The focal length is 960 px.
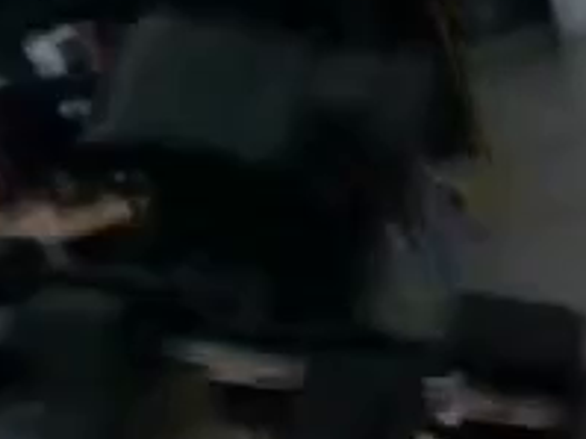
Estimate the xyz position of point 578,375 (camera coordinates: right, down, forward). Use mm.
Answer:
(71, 38, 230)

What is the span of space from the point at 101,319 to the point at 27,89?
128.19 inches

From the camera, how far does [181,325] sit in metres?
0.27

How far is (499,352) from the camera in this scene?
9.06 inches

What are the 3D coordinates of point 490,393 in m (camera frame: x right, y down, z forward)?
(0.050, 0.045, 0.242)

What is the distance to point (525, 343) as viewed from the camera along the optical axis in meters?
0.23

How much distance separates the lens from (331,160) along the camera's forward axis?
0.23 metres

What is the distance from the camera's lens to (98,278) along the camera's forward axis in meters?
0.26

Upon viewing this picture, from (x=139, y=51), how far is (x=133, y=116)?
0.053 ft

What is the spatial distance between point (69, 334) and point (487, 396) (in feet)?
0.34

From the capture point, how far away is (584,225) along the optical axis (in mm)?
3151

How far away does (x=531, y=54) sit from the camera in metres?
5.23

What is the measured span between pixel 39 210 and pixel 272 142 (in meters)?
2.85

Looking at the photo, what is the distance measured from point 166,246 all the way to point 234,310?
2.4 cm

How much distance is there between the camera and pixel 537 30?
5.20m

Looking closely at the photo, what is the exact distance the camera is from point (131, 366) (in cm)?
24.9

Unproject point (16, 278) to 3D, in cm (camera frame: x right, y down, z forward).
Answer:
(-6.9, 1.6, 27.2)
